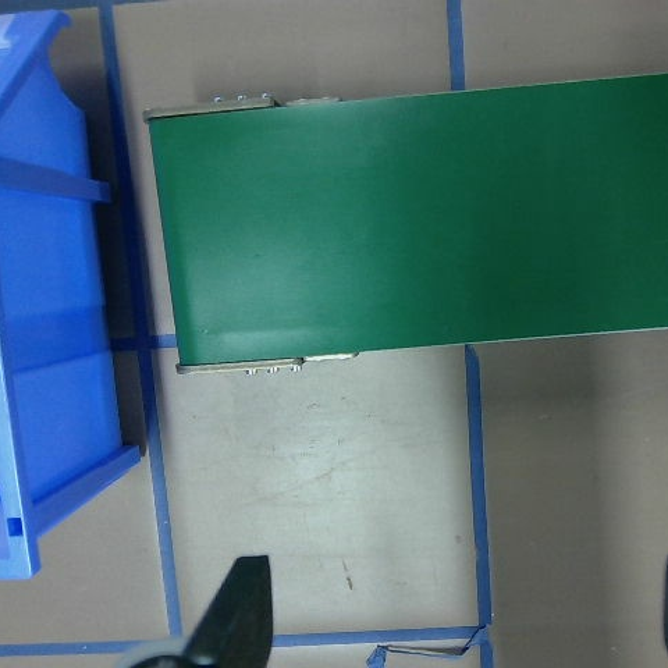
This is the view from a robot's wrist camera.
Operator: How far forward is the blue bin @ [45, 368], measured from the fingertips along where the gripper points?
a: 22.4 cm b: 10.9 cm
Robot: a: 22.4 cm
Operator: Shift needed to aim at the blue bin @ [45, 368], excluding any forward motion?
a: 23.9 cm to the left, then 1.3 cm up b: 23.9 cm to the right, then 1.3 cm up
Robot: a: 23.9 cm to the left, then 1.3 cm up
